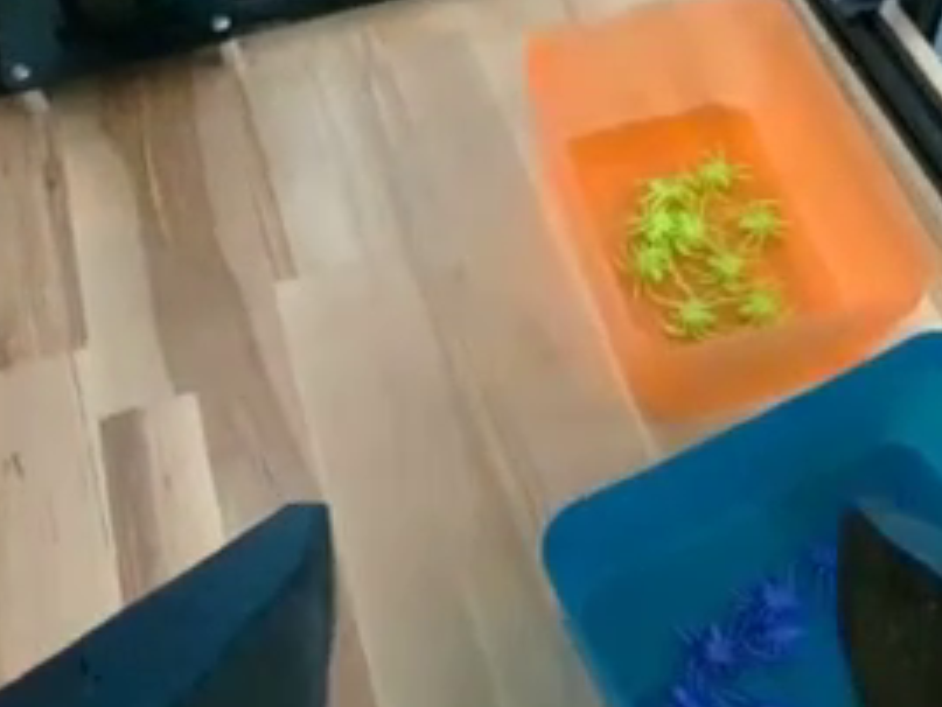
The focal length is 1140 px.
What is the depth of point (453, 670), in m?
0.434
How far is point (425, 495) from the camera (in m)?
0.474
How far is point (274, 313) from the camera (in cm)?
52.8
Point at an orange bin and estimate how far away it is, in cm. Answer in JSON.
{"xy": [677, 85], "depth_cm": 58.0}
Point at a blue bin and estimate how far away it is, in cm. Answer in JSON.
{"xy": [919, 435], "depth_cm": 46.5}
